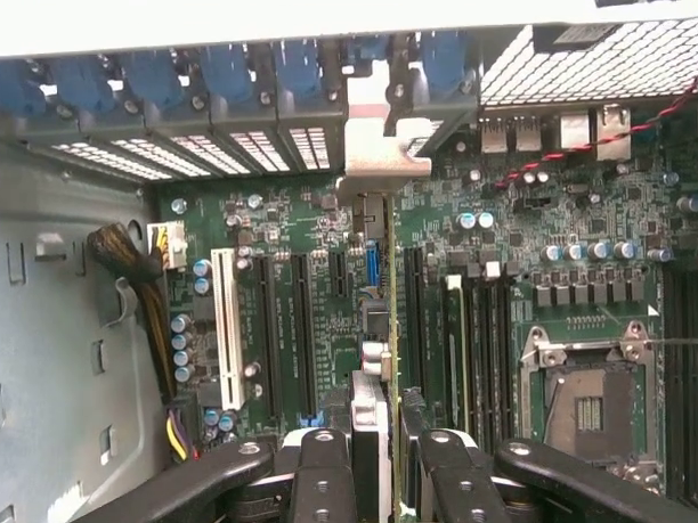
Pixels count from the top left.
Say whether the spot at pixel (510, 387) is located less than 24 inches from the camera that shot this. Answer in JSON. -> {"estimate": true}
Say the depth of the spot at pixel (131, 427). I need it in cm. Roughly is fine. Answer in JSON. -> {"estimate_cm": 21}
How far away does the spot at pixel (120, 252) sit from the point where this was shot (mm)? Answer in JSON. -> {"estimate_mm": 178}
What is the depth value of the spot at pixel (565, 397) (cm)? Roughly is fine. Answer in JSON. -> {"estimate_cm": 25}
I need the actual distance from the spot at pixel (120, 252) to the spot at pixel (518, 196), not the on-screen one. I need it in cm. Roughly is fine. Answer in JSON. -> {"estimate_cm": 20}
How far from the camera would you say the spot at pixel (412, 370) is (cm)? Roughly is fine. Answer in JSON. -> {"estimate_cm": 25}
